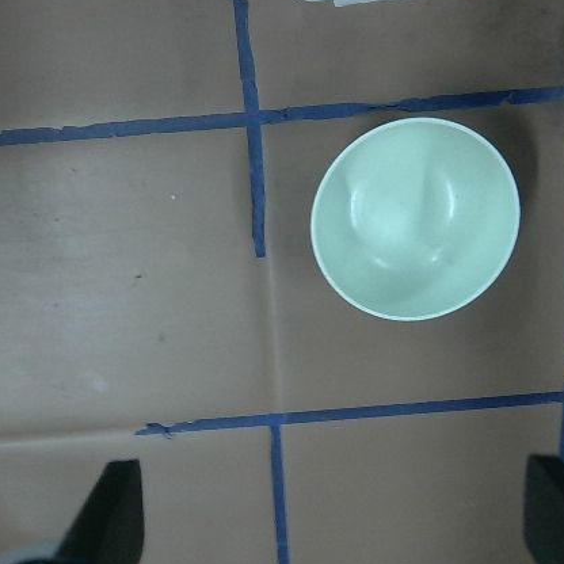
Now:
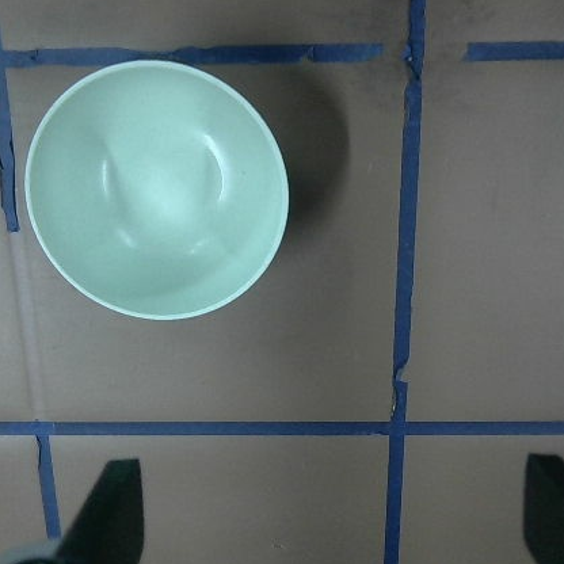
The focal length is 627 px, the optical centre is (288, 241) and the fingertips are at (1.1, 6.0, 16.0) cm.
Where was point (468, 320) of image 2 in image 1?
out of view
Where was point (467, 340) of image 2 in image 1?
out of view
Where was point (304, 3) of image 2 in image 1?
[506, 58]
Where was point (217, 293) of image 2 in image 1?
[454, 297]
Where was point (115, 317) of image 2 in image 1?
[358, 321]
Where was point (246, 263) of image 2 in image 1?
[472, 272]
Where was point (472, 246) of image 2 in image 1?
out of view
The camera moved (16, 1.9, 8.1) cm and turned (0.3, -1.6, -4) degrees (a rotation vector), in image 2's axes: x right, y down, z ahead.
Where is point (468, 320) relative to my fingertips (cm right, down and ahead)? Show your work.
Match in image 1: out of view, so can't triangulate
Depth by eye ≈ 39.2 cm
Right of the camera = (x − centre x) × depth / focal length = (468 − 288) × 39.2 / 627 = 11.3 cm
Down from the camera = (y − centre y) × depth / focal length = (320 − 241) × 39.2 / 627 = 4.9 cm
Offset = (right, down, depth) − fingertips = (11.3, 4.9, 39.2) − (1.1, 6.0, 16.0) = (10.2, -1.1, 23.2) cm
Between the fingers? no
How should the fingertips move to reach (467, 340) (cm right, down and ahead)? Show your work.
Match in image 1: out of view, so can't triangulate
Depth by eye ≈ 39.6 cm
Right of the camera = (x − centre x) × depth / focal length = (467 − 288) × 39.6 / 627 = 11.3 cm
Down from the camera = (y − centre y) × depth / focal length = (340 − 241) × 39.6 / 627 = 6.3 cm
Offset = (right, down, depth) − fingertips = (11.3, 6.3, 39.6) − (1.1, 6.0, 16.0) = (10.2, 0.3, 23.6) cm
Between the fingers? no
